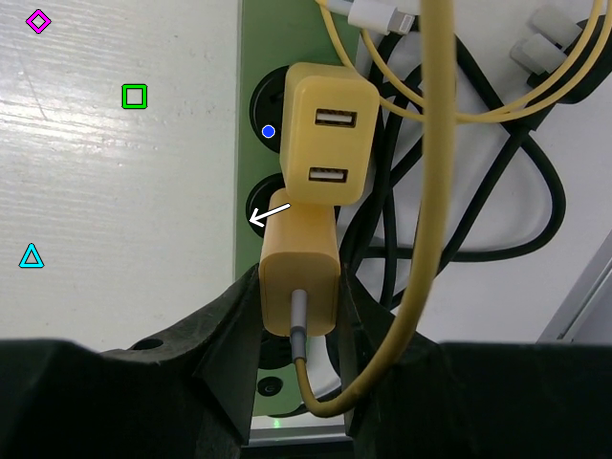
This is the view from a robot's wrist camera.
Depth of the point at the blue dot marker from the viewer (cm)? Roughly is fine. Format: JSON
{"value_cm": 16}
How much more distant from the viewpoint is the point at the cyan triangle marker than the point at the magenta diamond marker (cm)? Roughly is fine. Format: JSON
{"value_cm": 5}
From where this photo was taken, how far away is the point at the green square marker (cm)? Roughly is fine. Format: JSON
{"value_cm": 17}
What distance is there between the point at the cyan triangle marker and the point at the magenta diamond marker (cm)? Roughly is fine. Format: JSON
{"value_cm": 11}
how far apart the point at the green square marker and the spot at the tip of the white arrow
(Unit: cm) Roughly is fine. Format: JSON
{"value_cm": 8}
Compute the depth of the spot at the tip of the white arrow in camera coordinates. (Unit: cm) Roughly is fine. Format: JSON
{"value_cm": 18}
